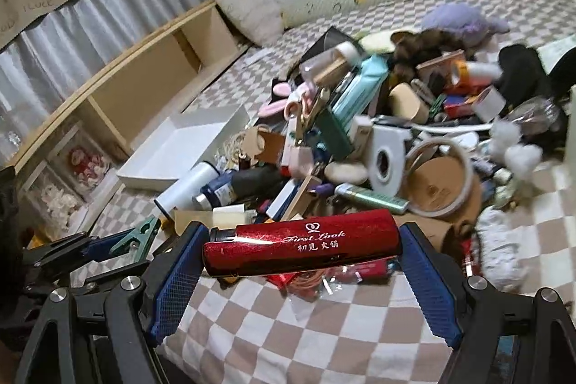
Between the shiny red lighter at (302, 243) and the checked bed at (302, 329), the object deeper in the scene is the checked bed.
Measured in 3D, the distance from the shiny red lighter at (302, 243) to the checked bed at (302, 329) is eight inches.
